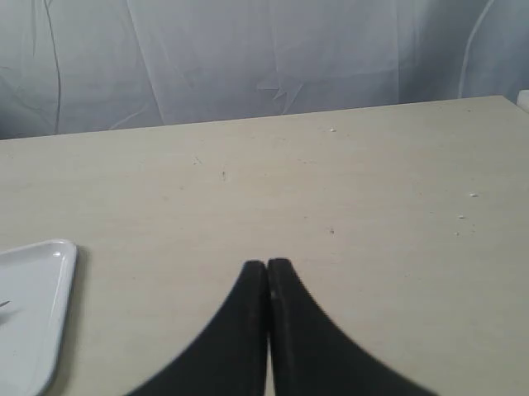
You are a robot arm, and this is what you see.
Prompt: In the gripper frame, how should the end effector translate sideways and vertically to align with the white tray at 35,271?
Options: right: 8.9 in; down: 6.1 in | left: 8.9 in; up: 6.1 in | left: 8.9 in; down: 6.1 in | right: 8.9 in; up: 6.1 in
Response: left: 8.9 in; down: 6.1 in

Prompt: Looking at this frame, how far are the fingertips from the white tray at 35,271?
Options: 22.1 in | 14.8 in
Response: 14.8 in

